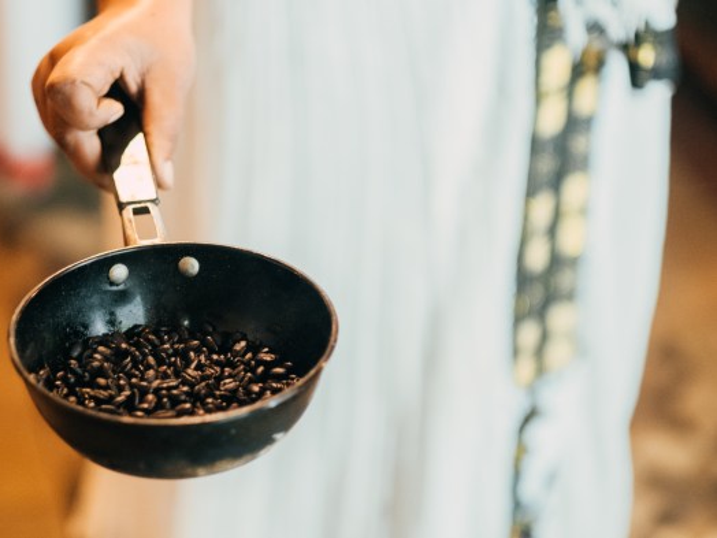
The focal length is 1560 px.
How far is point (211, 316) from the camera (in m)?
0.93
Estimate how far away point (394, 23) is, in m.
1.01
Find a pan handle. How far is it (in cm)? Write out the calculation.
Position in the image: (132, 174)
Opposite edges: (114, 84), (145, 244)
Apparent size = √((145 − 114)² + (244 − 84)²) = 163 px
Physical size ≈ 9.7 cm
Distance = focal length × physical size / apparent size = 1560 × 9.7 / 163 = 92.8 cm
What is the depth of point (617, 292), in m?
1.09
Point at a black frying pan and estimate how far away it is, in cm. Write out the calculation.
Position in the image: (173, 300)
Opposite edges: (14, 319), (326, 357)
Apparent size = √((326 − 14)² + (357 − 319)²) = 314 px
Physical size ≈ 18.1 cm
Distance = focal length × physical size / apparent size = 1560 × 18.1 / 314 = 89.9 cm
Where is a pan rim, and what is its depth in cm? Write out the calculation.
Position in the image: (177, 419)
Opposite edges: (10, 342), (335, 345)
Apparent size = √((335 − 10)² + (345 − 342)²) = 325 px
Physical size ≈ 16.9 cm
Distance = focal length × physical size / apparent size = 1560 × 16.9 / 325 = 81.1 cm
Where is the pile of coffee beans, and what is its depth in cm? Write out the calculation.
Position in the image: (166, 373)
Opposite edges: (32, 375), (292, 367)
Apparent size = √((292 − 32)² + (375 − 367)²) = 260 px
Physical size ≈ 14.5 cm
Distance = focal length × physical size / apparent size = 1560 × 14.5 / 260 = 87.0 cm
